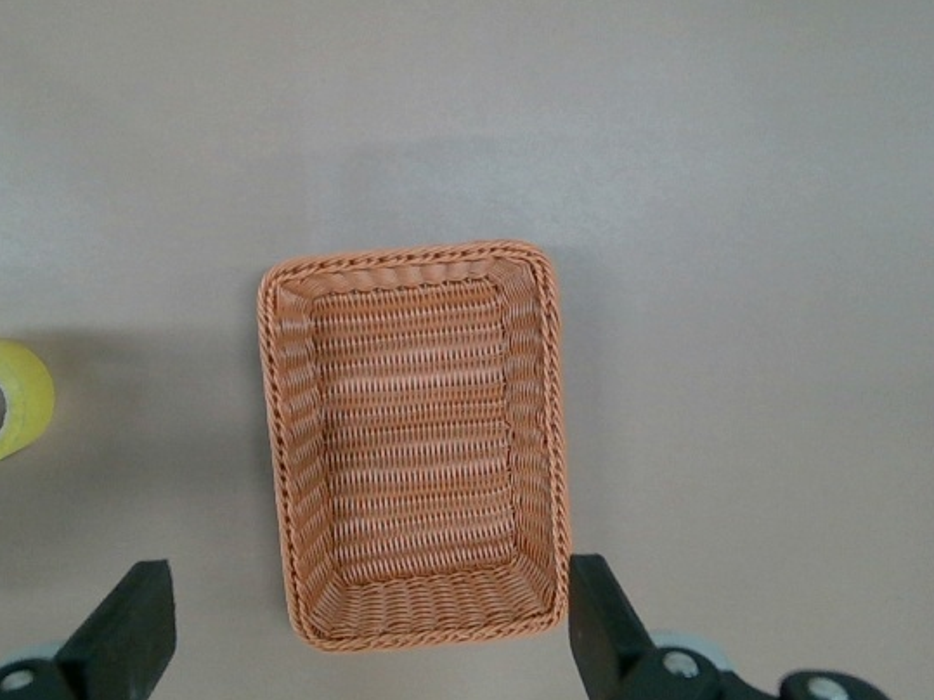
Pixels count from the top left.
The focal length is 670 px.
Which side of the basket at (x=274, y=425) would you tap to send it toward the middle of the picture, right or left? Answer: left
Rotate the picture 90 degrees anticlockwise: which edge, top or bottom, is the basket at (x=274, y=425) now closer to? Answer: bottom
